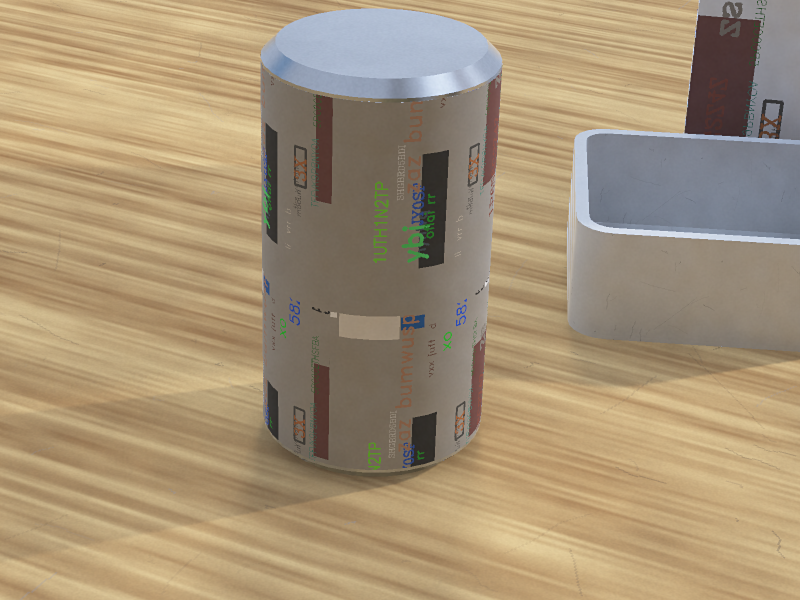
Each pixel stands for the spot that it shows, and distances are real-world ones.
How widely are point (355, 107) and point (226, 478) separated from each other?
120mm

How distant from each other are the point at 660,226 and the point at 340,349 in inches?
8.42

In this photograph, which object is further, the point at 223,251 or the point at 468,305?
the point at 223,251

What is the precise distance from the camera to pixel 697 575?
45.8cm

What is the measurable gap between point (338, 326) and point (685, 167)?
0.707ft

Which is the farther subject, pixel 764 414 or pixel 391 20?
pixel 764 414

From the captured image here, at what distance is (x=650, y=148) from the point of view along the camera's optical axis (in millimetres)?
635

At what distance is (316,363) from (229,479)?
0.04 meters

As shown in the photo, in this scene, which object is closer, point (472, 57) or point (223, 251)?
point (472, 57)

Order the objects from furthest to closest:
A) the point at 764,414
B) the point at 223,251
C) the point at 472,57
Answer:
1. the point at 223,251
2. the point at 764,414
3. the point at 472,57

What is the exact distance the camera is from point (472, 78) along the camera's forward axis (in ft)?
1.47

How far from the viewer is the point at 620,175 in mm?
641

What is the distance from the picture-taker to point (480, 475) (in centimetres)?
49.8

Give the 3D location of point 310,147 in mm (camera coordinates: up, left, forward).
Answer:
(40, 24, 450)

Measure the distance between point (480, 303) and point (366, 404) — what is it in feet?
0.14

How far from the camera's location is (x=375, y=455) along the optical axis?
0.49 m

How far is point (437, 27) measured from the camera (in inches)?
18.80

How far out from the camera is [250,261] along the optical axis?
61.9cm

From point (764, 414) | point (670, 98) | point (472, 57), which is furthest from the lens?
point (670, 98)

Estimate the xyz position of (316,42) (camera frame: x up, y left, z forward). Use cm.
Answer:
(7.0, 2.3, 46.3)

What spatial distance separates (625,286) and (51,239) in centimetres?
21.4

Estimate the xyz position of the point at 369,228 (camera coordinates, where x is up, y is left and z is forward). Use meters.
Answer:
(0.019, 0.008, 0.455)

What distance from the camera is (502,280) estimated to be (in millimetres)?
611
